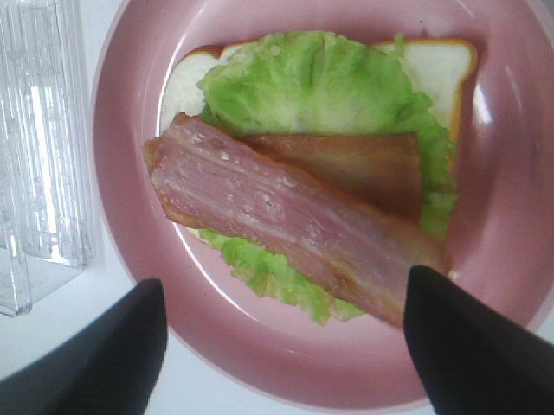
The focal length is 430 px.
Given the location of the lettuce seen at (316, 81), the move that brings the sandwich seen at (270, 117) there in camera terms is 17 mm right, 11 mm up and 11 mm back.
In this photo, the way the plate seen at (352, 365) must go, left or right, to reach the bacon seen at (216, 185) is left.
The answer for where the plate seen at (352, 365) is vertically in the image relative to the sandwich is down.
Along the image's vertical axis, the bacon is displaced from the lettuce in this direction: down.
